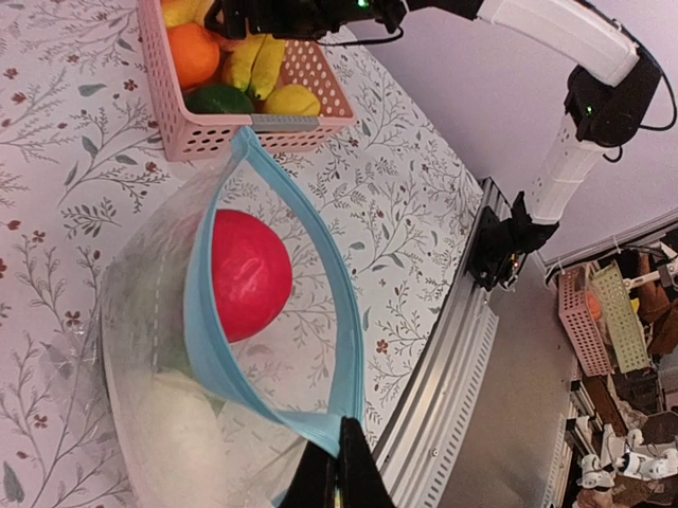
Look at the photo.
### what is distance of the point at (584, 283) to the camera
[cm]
Approximately 74.3 centimetres

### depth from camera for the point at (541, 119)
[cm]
Approximately 64.1 centimetres

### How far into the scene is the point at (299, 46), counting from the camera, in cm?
Approximately 43.0 centimetres

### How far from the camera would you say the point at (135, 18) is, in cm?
Approximately 35.4 centimetres

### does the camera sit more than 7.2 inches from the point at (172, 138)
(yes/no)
Yes

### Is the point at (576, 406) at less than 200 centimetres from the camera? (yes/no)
Yes

